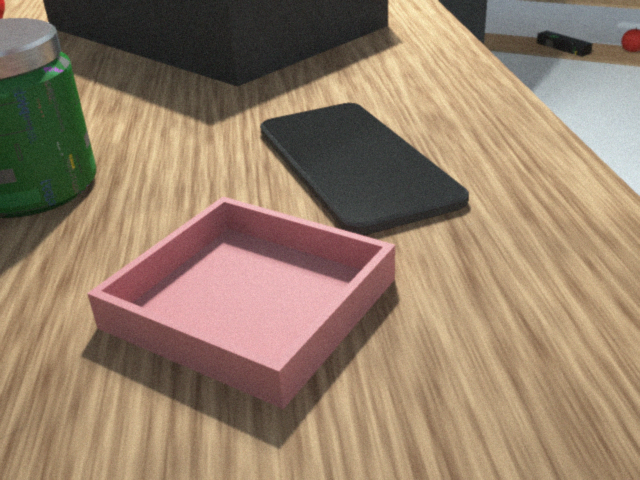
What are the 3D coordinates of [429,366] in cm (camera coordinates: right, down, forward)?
(4.5, 5.3, 29.4)

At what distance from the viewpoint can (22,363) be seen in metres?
0.309

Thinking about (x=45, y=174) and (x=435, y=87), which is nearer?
(x=45, y=174)

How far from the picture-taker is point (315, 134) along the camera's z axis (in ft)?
1.555

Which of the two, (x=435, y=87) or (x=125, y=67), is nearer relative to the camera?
(x=435, y=87)

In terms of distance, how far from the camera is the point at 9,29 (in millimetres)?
404

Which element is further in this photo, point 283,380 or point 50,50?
point 50,50

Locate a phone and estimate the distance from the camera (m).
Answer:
(362,168), 0.429 m

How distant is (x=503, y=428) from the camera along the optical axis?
26.5 cm

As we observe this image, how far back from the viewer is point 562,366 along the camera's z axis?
0.953 ft

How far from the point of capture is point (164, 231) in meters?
0.395

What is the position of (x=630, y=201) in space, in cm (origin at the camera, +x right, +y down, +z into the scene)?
(17.4, -2.2, 39.7)

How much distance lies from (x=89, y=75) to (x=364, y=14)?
25.7cm

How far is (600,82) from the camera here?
222.6cm

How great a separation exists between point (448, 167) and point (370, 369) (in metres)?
0.187

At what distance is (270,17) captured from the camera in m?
0.581

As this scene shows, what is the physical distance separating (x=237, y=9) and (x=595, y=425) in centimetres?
41.6

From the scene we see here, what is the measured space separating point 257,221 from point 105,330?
9.6 cm
